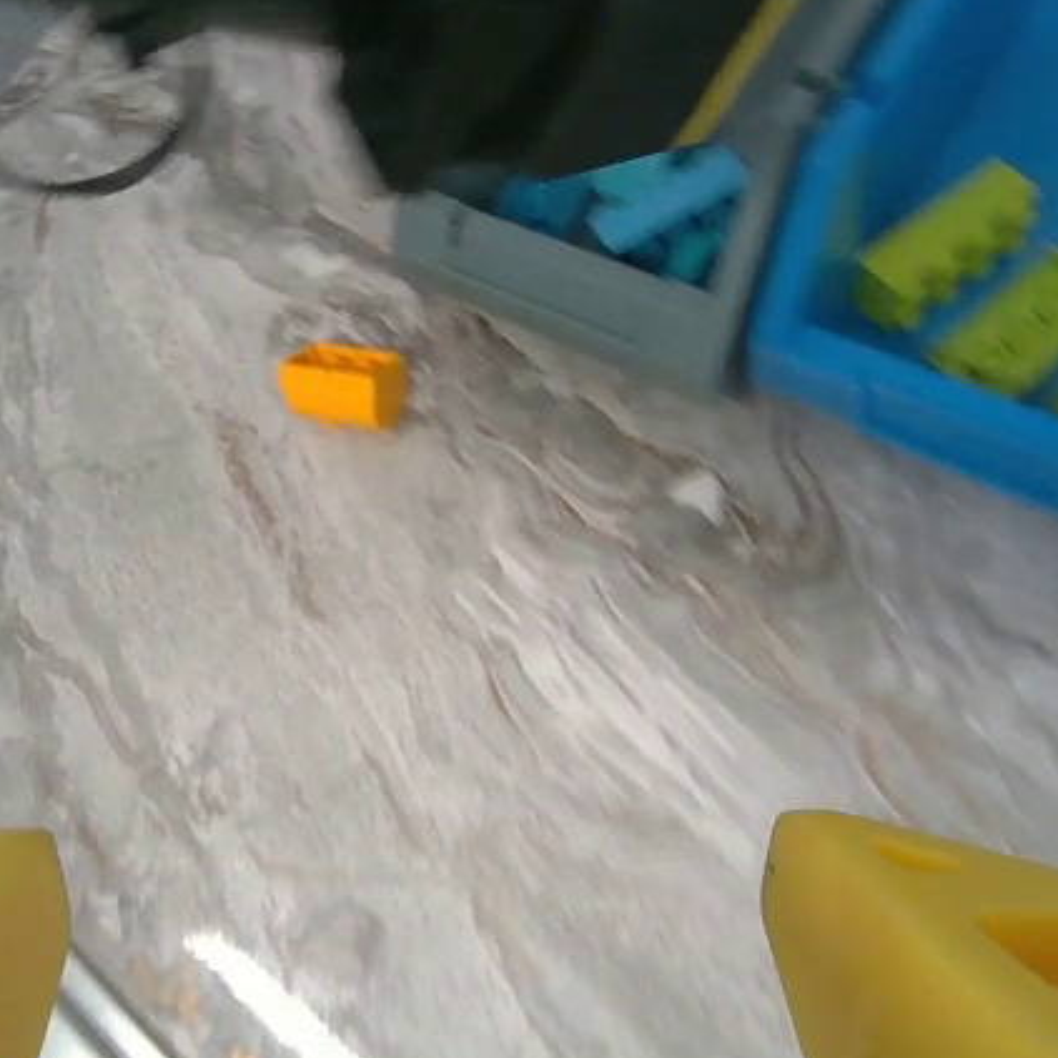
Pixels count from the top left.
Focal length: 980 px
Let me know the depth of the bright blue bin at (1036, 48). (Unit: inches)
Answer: Looks like 16.0 in.
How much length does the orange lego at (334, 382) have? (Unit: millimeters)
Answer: Roughly 56 mm at its longest.
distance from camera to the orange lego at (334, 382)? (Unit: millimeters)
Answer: That's 421 mm.
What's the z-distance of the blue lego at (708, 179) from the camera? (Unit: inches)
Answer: About 15.6 in.
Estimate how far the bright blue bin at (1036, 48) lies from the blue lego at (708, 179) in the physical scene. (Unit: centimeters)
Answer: Roughly 15.3 cm.
